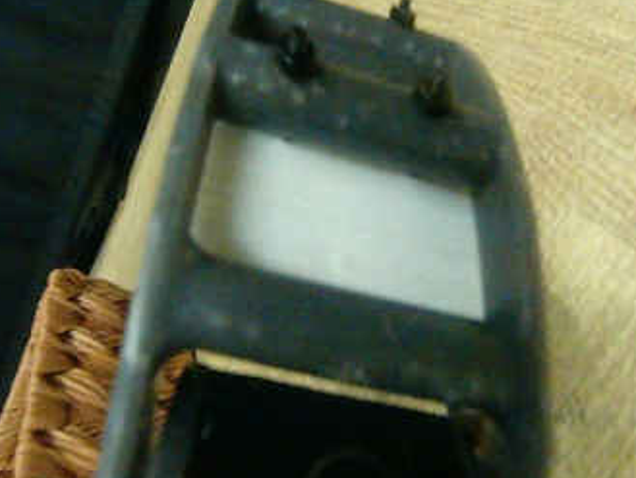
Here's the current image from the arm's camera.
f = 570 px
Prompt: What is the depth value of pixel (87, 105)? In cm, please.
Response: About 52.4 centimetres.

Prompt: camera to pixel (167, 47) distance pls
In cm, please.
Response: About 54.1 centimetres.

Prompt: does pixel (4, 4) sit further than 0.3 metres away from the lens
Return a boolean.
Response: True

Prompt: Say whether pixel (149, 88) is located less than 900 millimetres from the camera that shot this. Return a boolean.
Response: True

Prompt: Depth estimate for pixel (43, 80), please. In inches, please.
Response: About 19.7 inches.

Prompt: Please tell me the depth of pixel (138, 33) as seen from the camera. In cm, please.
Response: About 51.9 centimetres.

